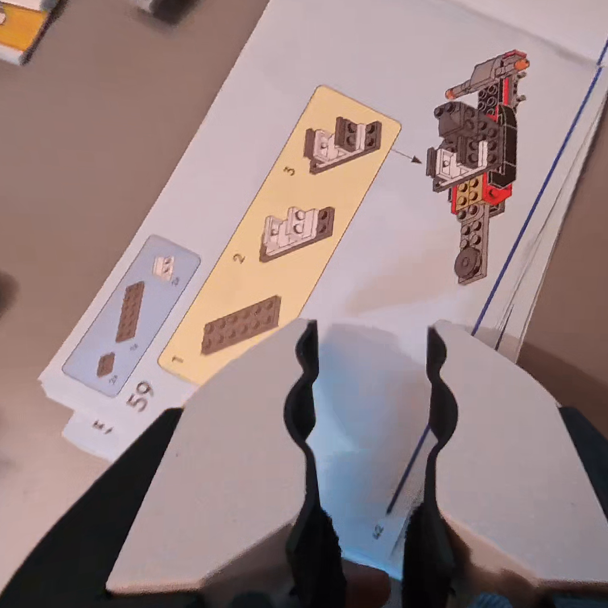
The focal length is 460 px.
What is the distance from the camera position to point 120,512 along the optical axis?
74mm

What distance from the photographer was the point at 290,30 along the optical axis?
186 millimetres

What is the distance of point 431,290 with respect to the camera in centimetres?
15.4

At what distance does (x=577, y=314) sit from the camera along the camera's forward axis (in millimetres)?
144

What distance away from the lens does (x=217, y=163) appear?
0.589 ft

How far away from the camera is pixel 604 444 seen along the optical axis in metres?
0.07

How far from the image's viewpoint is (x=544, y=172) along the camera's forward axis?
0.16 meters

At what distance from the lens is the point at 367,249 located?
0.531ft

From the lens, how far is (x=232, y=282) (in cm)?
16.5
